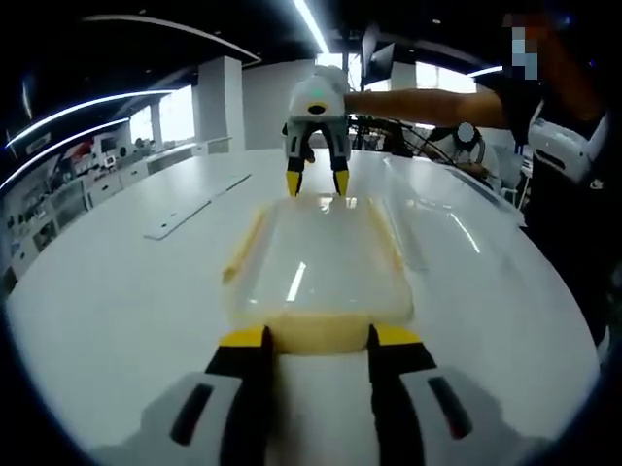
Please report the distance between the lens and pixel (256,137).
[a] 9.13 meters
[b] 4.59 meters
[b] 4.59 meters
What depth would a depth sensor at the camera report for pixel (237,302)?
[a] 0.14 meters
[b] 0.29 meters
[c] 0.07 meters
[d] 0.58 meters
[a] 0.14 meters
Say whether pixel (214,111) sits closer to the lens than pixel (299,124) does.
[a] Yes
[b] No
[b] No
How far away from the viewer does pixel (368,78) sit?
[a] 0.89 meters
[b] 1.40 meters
[b] 1.40 meters
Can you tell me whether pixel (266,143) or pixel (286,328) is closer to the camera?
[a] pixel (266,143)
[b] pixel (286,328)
[b] pixel (286,328)
